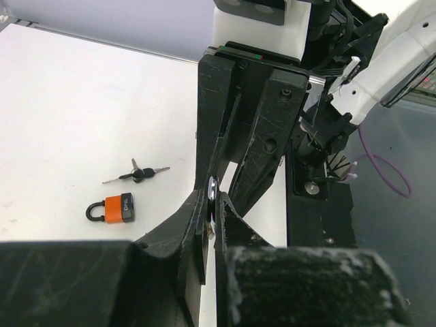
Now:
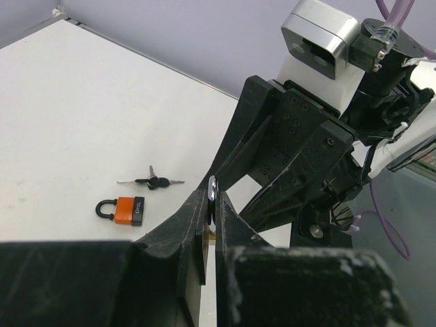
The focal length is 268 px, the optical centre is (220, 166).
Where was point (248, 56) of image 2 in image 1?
[212, 17]
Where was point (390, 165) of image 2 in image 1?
[385, 101]
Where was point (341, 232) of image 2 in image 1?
[338, 183]
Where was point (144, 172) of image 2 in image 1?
[126, 166]
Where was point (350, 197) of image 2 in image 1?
[338, 147]
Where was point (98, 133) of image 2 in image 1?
[74, 138]
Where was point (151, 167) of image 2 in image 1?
[133, 160]
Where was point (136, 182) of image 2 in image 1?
[120, 178]
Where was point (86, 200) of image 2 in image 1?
[75, 208]
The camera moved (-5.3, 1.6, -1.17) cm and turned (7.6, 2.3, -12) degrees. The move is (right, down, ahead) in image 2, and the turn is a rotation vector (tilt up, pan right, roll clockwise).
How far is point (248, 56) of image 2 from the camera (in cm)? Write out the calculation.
In image 1: (212, 17)
Lens distortion: small
Corrected for the turn = (212, 17) rotated by (-7.6, -2.3, 12) degrees = (228, 61)
Shift in x = 228 - 248 = -20 px
Pixels from centre = 228 - 220 = 8 px
Depth = (focal length · move right - pixels from centre · move ahead) / shift = (268 · (-5.3) - 8 · (-1.17)) / (-20) = (-1420.4 - (-9.36)) / (-20) = -1411.04 / (-20) = 70.6 cm
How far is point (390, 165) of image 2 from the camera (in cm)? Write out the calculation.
In image 1: (385, 101)
Lens distortion: small
Corrected for the turn = (385, 101) rotated by (-7.6, -2.3, 12) degrees = (374, 171)
Shift in x = 374 - 390 = -16 px
Pixels from centre = 374 - 220 = 154 px
Depth = (focal length · move right - pixels from centre · move ahead) / shift = (268 · (-5.3) - 154 · (-1.17)) / (-16) = (-1420.4 - (-180.18)) / (-16) = -1240.22 / (-16) = 77.5 cm
